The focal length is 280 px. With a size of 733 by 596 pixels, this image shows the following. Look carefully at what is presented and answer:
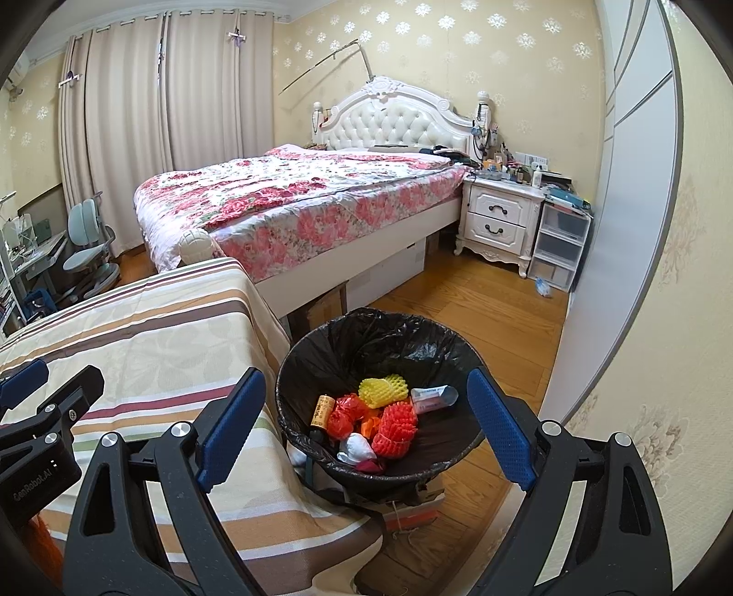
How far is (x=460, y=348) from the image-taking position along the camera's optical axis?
383mm

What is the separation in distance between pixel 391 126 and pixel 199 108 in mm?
1987

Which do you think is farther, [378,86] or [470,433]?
[378,86]

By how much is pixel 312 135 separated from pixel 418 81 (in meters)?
1.402

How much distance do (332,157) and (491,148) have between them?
3.860ft

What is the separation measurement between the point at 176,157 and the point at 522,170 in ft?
10.016

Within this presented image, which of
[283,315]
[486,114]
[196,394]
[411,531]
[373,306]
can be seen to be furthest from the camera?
[486,114]

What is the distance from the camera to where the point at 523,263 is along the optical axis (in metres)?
1.606

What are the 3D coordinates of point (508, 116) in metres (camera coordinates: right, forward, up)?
(1.034, 1.573, 1.313)

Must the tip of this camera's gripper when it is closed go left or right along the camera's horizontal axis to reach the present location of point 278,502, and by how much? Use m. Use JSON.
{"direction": "left", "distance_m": 0.064}

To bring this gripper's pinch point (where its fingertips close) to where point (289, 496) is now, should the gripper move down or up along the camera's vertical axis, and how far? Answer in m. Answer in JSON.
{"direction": "down", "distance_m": 0.109}

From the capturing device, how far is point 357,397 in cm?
38.8

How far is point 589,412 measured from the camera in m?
0.333

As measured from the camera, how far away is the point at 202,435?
6.6cm

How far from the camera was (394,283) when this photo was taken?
4.995 ft

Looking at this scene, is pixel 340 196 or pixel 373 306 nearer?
pixel 340 196

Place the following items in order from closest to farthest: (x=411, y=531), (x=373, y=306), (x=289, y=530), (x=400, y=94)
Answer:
(x=289, y=530), (x=411, y=531), (x=373, y=306), (x=400, y=94)

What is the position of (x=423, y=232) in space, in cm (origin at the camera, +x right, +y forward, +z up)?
(30.5, 150.6, 35.1)

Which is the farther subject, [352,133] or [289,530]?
[352,133]

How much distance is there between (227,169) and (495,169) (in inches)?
78.07

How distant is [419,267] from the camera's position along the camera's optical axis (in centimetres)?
167.1

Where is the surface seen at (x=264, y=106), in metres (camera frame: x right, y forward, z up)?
(-1.204, 2.602, 2.220)

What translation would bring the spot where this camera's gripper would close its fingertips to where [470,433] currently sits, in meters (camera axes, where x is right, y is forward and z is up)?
(0.112, 0.140, -0.115)

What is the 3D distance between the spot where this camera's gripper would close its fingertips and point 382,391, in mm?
293

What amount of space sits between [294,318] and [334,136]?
2248mm

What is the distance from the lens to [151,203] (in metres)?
1.036

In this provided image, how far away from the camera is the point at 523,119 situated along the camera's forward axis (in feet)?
4.978
